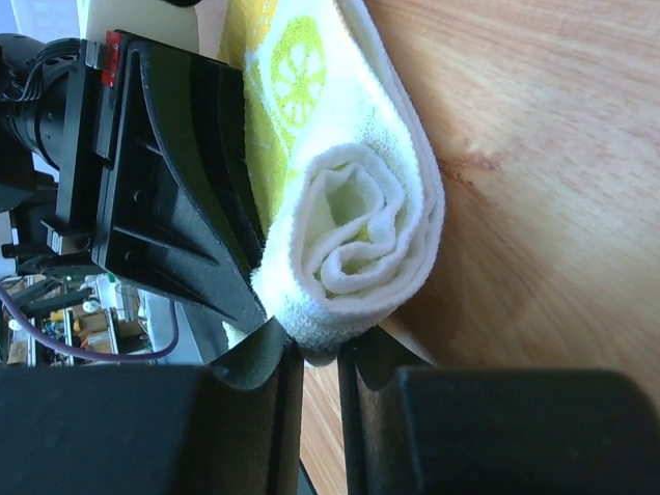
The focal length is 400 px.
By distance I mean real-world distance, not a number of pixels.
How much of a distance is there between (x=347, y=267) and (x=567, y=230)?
0.048 metres

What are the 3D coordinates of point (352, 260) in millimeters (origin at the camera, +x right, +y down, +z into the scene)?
(5, 3, 98)

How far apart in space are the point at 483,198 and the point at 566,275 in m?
0.026

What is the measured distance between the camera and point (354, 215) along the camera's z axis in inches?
4.27

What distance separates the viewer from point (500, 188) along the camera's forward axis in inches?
3.66

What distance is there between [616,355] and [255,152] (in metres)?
0.141

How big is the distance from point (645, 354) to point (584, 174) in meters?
0.035

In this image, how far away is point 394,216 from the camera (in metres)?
0.103

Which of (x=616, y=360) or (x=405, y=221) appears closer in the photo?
(x=616, y=360)

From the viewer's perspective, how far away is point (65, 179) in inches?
6.53

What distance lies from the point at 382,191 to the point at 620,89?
5.3 cm

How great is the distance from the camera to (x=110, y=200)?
162 millimetres

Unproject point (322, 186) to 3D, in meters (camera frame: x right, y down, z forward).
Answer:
(-0.002, -0.016, 0.104)

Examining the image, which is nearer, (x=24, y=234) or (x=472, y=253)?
(x=472, y=253)

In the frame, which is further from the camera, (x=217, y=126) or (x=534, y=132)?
(x=217, y=126)

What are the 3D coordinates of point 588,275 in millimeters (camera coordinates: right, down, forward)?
(51, 6, 79)

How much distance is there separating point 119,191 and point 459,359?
142 millimetres

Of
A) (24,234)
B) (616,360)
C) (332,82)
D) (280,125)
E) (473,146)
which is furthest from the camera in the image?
(24,234)

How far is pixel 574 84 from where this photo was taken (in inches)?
2.98

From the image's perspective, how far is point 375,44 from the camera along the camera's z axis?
11.4 cm

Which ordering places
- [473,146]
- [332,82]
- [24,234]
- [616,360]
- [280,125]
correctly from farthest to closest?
[24,234]
[280,125]
[332,82]
[473,146]
[616,360]

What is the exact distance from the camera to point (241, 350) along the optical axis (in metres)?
0.091

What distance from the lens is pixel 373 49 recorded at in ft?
0.376
